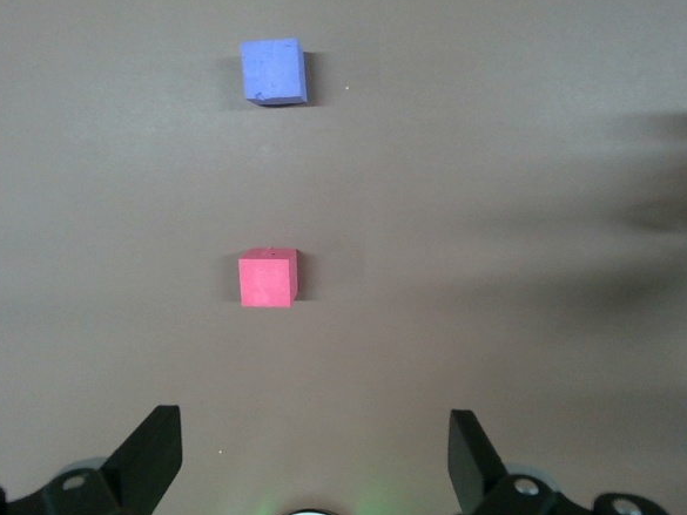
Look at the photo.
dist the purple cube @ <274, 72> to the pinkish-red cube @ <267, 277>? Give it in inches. 9.0 in.
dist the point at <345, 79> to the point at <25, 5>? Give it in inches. 15.2 in.
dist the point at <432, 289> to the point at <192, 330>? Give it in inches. 12.9 in.
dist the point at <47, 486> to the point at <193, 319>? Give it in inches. 21.0 in.
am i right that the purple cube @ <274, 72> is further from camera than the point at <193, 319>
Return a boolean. False
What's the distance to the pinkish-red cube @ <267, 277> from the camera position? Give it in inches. 21.1 in.
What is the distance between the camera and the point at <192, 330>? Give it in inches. 24.3 in.
